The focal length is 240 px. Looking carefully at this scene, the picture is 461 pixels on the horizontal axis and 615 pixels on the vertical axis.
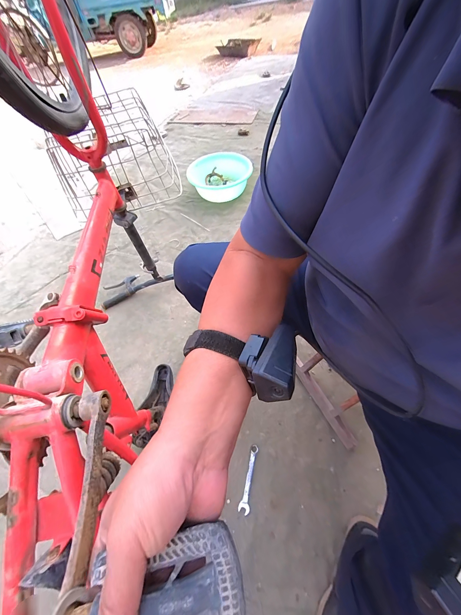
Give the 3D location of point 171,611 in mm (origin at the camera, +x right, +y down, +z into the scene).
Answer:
(-37, 191, 154)

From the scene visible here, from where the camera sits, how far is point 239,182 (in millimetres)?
1251

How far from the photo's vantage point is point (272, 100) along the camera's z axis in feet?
6.363

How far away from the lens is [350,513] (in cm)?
58.7

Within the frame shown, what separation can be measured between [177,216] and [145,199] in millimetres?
260

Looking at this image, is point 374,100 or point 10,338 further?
point 10,338

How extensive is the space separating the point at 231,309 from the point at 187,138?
2003mm

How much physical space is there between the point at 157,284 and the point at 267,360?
0.894 meters

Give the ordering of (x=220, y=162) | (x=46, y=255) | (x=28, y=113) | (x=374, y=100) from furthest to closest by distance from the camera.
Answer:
(x=220, y=162), (x=46, y=255), (x=28, y=113), (x=374, y=100)

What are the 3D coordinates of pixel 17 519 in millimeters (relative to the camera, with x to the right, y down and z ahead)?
(-217, 215, 250)

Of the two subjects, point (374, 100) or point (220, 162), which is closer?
point (374, 100)

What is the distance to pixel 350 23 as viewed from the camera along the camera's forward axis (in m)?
0.139

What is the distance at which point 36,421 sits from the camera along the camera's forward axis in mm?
258

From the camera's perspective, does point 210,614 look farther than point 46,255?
No

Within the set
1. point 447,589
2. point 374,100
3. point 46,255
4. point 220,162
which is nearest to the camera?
point 374,100

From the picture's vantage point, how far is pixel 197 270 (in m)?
0.533

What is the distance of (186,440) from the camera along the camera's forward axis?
0.182 metres

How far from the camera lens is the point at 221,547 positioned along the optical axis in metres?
0.166

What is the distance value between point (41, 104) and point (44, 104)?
1.3 cm

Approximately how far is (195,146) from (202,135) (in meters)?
0.119

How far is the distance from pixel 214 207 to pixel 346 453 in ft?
3.987

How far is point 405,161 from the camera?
14.2 centimetres

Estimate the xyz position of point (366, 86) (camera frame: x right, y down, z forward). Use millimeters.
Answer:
(82, -133, 145)
